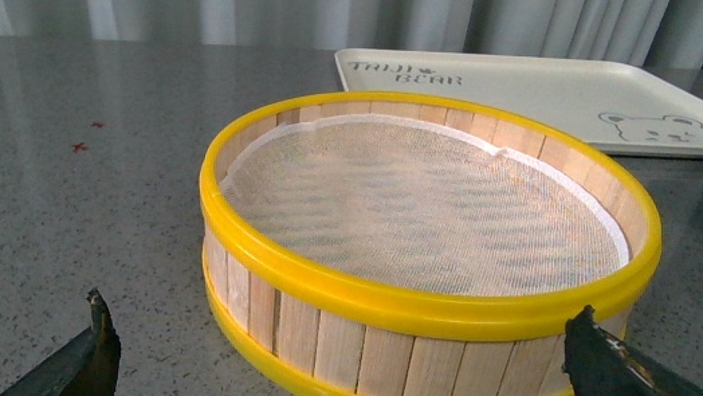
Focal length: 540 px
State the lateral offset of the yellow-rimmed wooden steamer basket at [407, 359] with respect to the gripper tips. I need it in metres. Right by 0.033 metres.
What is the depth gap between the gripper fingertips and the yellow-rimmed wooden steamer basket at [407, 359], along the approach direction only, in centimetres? 6.4 centimetres.
